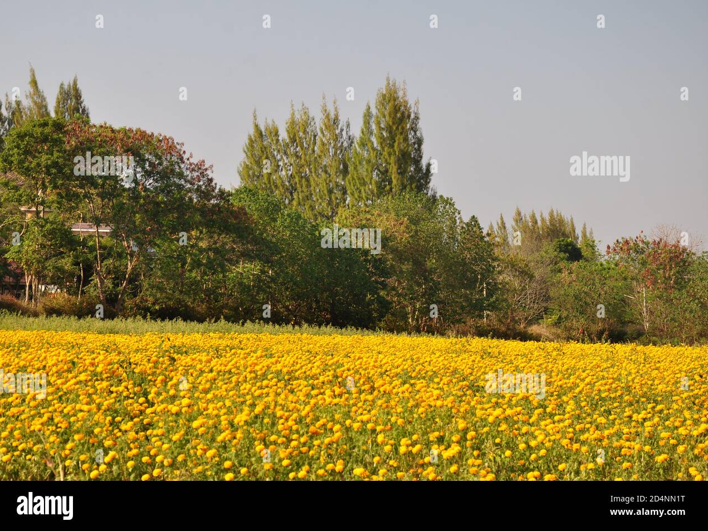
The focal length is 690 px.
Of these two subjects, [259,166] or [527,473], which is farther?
[259,166]

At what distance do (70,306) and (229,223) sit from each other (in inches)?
271

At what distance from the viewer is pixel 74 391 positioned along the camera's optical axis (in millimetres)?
7915

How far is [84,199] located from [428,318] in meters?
15.6

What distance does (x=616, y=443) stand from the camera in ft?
20.3

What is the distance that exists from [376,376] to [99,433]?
374 centimetres

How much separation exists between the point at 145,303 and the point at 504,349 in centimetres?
1709

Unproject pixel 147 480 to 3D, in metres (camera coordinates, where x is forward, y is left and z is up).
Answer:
(5.30, 1.59, -1.66)

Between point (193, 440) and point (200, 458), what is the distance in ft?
1.00

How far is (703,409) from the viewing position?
8.59 m

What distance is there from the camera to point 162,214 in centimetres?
2722

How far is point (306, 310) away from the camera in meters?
29.8

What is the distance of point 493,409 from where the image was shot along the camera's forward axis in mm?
7307

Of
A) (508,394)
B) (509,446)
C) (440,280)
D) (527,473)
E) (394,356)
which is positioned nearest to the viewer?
(527,473)

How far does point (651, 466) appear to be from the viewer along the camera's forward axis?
6352mm

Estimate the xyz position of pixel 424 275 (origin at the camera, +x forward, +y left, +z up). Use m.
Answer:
(31.70, -3.26, -0.46)

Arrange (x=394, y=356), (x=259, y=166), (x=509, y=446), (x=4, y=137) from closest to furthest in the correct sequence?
(x=509, y=446) < (x=394, y=356) < (x=4, y=137) < (x=259, y=166)

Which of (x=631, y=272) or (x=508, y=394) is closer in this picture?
(x=508, y=394)

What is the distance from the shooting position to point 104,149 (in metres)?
27.1

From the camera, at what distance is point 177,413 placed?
22.5ft

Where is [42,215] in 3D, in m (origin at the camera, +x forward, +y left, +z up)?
(28.22, 12.82, 2.06)

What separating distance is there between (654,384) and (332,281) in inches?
797

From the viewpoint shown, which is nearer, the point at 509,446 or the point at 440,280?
the point at 509,446
